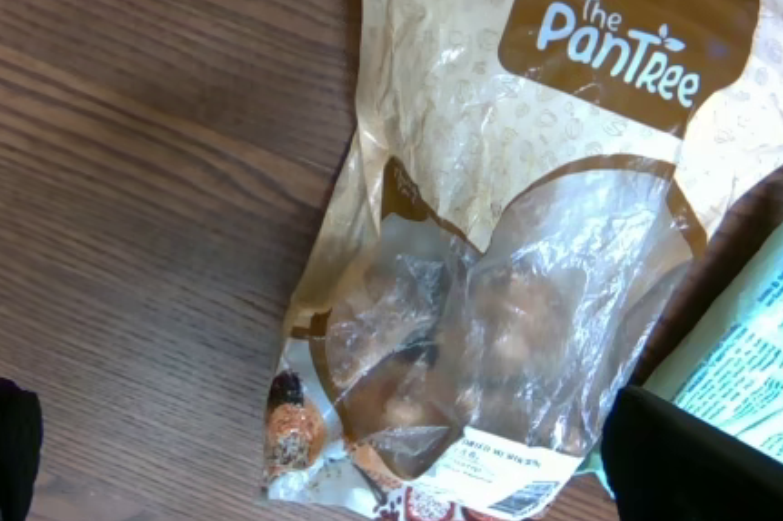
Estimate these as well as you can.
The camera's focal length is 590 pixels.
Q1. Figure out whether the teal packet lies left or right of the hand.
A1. Right.

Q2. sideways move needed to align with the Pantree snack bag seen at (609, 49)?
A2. Right 8.1 cm.

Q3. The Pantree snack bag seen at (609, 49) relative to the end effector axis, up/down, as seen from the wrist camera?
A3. Up 4.1 cm.

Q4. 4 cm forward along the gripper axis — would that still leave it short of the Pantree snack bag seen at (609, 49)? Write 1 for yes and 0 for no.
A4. 1

